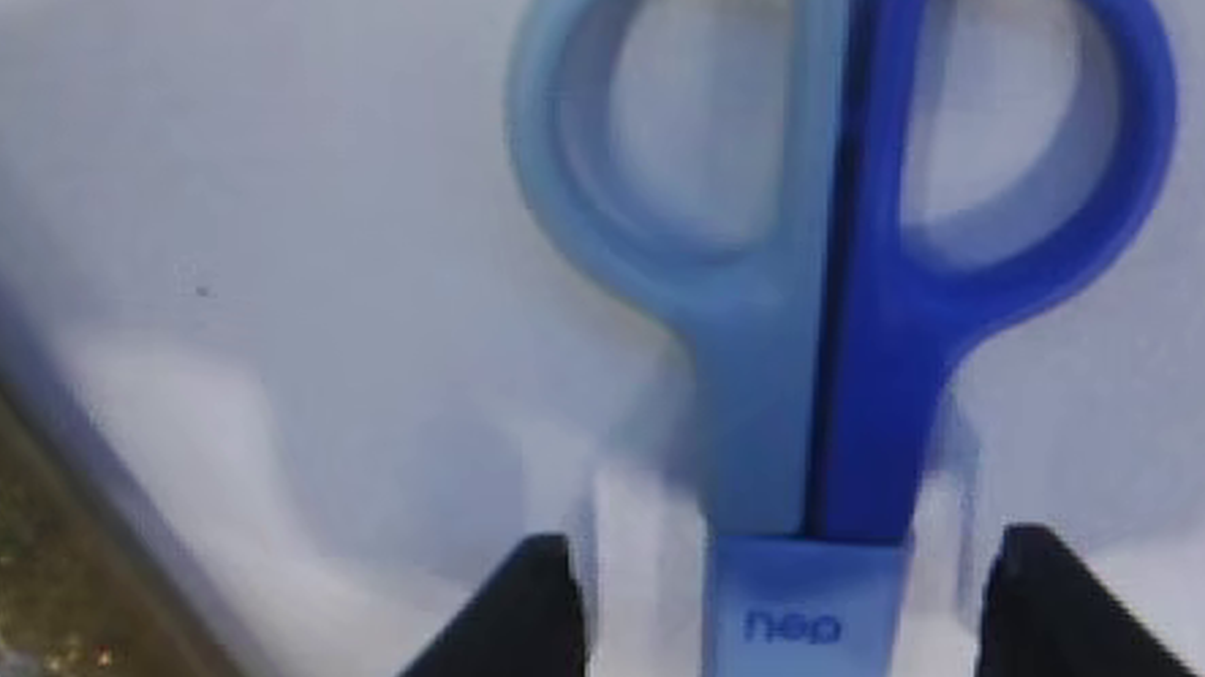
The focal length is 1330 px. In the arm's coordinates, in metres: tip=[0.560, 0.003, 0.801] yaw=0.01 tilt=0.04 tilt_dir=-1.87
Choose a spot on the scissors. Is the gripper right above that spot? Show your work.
Scissors: at (822, 333)
Where the gripper would land: (776, 569)
Offset right in the image: about 0.003 m
Offset up in the image: about 0.024 m
Image right, in the arm's axes = (cos(yaw), sin(yaw)) = (cos(0.01), sin(0.01)) = (1.000, 0.010)
Image up, in the arm's axes = (-sin(yaw), cos(yaw)) = (-0.010, 1.000)
Move = offset right * image right + offset up * image up = 0.003 * (1.000, 0.010) + 0.024 * (-0.010, 1.000) = (0.003, 0.024) m
New position = tip + move = (0.560, 0.003) + (0.003, 0.024) = (0.563, 0.027) m
Distance to move = sqrt(0.003^2 + 0.024^2) = 0.024 m
Lined up (within 0.02 m)? 0.024 >= 0.02, so no
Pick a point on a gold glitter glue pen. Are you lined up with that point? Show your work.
Gold glitter glue pen: at (25, 558)
Where the gripper would land: (776, 569)
Offset right in the image: about -0.062 m
Offset up in the image: about 0.007 m
Image right, in the arm's axes = (cos(yaw), sin(yaw)) = (cos(0.01), sin(0.01)) = (1.000, 0.010)
Image up, in the arm's axes = (-sin(yaw), cos(yaw)) = (-0.010, 1.000)
Move = offset right * image right + offset up * image up = -0.062 * (1.000, 0.010) + 0.007 * (-0.010, 1.000) = (-0.062, 0.006) m
New position = tip + move = (0.560, 0.003) + (-0.062, 0.006) = (0.498, 0.009) m
Distance to move = sqrt((-0.062)^2 + 0.006^2) = 0.062 m
Lined up (within 0.02 m)? 0.062 >= 0.02, so no
